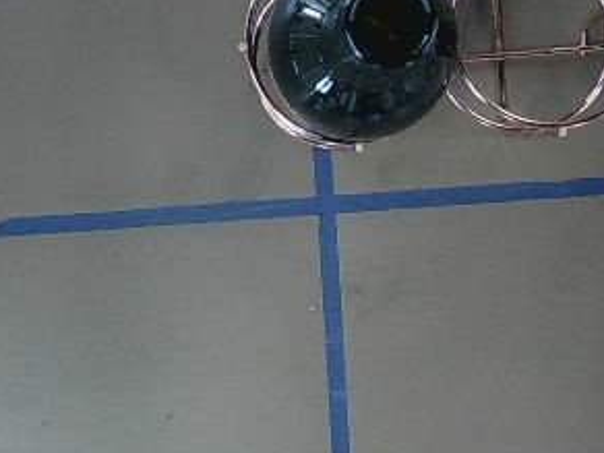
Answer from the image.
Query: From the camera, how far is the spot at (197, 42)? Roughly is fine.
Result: I'd estimate 52 centimetres.
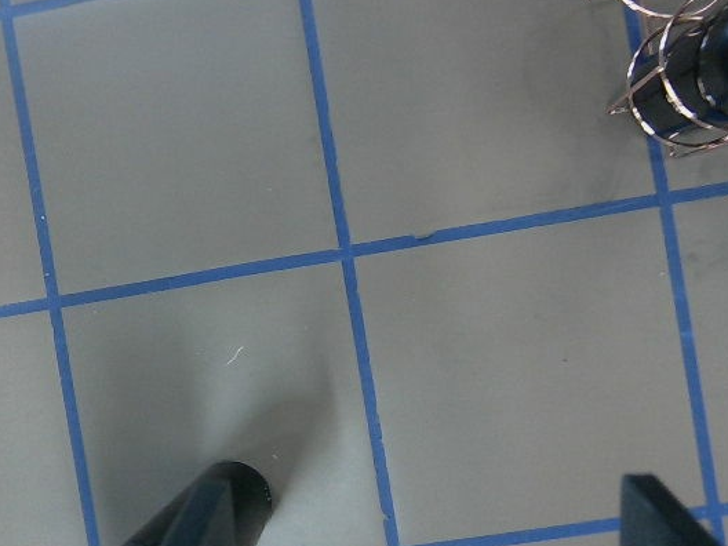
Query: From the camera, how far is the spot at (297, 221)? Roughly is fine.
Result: I'd estimate 50 centimetres.
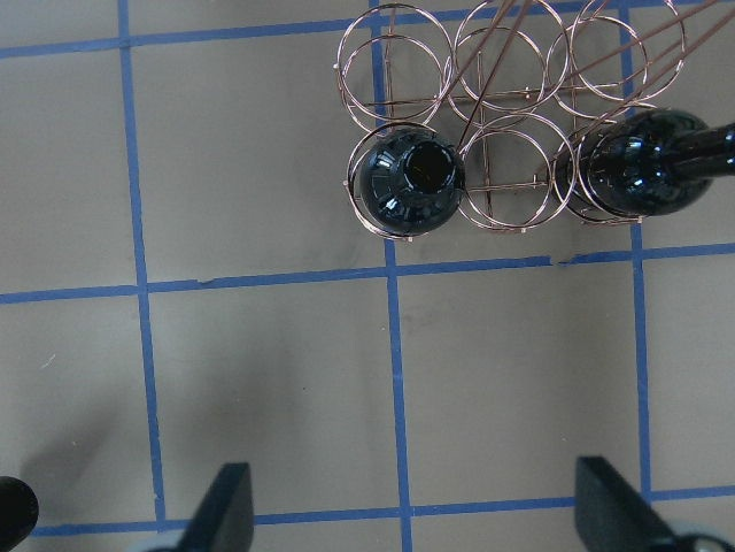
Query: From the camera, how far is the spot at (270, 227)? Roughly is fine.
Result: I'd estimate 52 centimetres.
